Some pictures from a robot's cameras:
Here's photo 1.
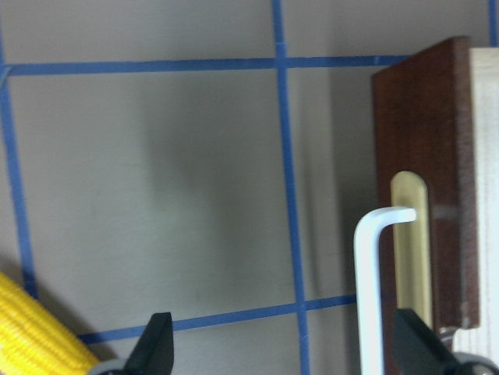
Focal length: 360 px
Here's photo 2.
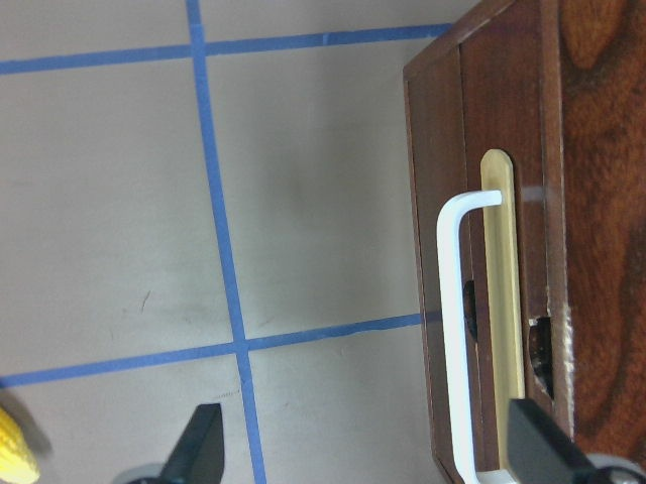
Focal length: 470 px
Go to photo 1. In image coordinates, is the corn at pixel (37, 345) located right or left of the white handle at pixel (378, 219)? Left
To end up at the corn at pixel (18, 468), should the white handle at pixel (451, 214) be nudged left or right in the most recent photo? Left
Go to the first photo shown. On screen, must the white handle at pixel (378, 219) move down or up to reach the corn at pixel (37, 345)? Down
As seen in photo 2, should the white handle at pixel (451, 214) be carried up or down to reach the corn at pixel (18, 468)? Down
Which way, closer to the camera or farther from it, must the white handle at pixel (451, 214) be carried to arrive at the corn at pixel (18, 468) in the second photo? Farther
